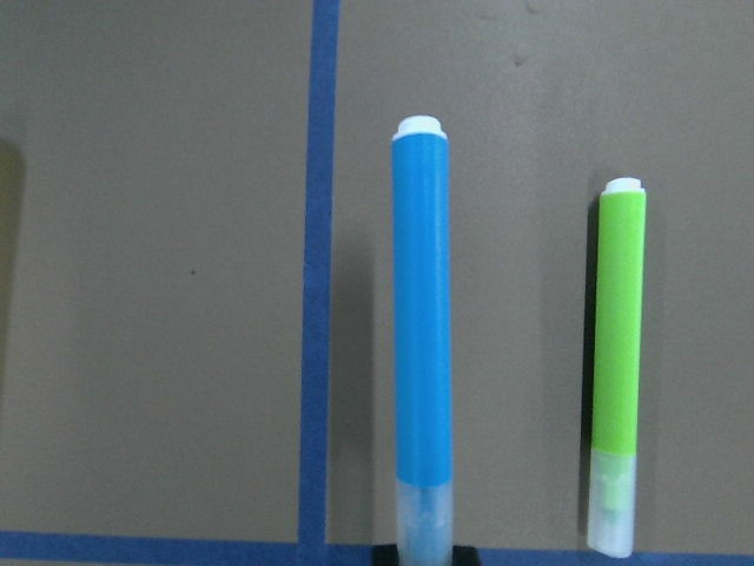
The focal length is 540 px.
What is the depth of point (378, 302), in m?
0.20
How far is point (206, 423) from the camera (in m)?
0.20
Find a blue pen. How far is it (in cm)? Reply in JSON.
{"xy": [420, 142], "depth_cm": 14.6}
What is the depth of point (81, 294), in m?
0.20
